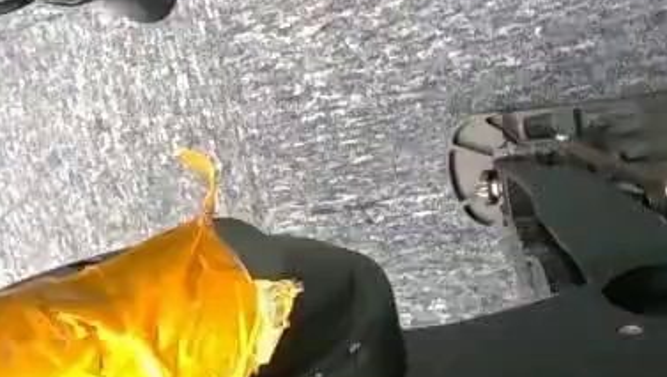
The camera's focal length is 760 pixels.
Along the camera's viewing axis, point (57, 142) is 0.77 m out.
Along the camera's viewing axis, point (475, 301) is 0.58 m out.
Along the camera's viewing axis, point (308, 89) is 0.61 m out.
